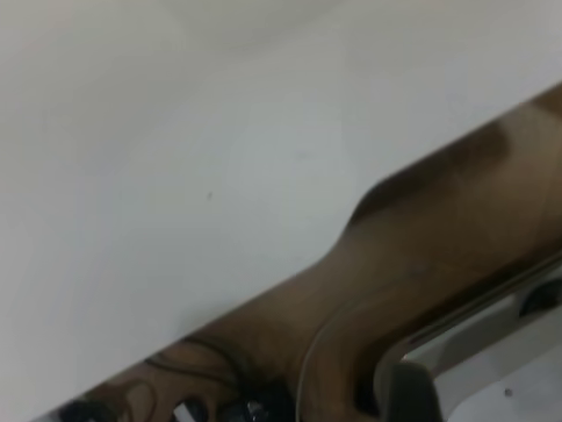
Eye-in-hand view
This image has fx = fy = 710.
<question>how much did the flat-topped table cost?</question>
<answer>can't tell from a photo.</answer>
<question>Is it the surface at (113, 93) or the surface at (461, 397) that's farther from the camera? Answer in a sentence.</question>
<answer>The surface at (461, 397) is the more distant one.</answer>
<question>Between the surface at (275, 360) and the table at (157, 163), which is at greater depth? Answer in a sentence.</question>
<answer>That's the surface at (275, 360).</answer>
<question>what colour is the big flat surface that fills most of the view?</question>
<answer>it's a white or pale grey colour.</answer>
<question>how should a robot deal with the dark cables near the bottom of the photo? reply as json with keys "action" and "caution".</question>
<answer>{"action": "leave them alone, or move them slowly with a gentle grip", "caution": "don't yank or snag them, they may be plugged into something"}</answer>
